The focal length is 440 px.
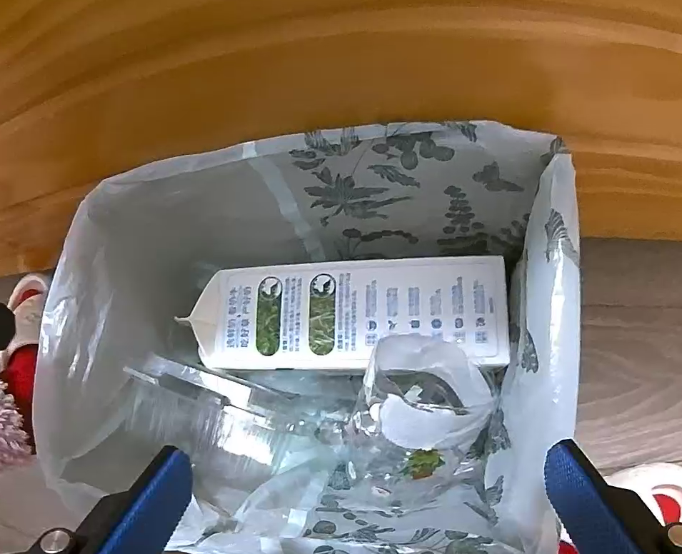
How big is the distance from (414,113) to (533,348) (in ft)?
0.378

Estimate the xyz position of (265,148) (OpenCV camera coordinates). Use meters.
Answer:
(-0.036, -0.061, 0.203)

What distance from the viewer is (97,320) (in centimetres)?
24.2

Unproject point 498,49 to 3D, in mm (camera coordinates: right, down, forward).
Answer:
(60, -92, 150)

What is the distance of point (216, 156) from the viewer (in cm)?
20.8

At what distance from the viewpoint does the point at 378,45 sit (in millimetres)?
154

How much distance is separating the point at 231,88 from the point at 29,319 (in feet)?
1.183

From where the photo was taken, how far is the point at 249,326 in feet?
0.924

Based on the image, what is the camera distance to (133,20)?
136 millimetres

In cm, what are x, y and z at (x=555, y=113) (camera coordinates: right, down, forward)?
(9.8, -7.9, 17.9)

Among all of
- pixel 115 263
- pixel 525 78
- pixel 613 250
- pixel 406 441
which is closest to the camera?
pixel 525 78

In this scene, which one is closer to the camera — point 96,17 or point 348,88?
point 96,17

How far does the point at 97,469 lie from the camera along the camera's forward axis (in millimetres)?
222

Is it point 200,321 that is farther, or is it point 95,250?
point 200,321

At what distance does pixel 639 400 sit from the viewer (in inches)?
10.85

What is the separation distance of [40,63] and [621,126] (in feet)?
0.894

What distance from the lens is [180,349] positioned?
30.2cm

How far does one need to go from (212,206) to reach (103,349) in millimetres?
113

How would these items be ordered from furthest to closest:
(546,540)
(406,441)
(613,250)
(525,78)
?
(613,250) → (406,441) → (525,78) → (546,540)

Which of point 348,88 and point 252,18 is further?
point 348,88

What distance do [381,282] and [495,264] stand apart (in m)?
0.070

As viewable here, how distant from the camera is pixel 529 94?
0.559ft

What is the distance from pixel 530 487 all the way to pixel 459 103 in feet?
0.541
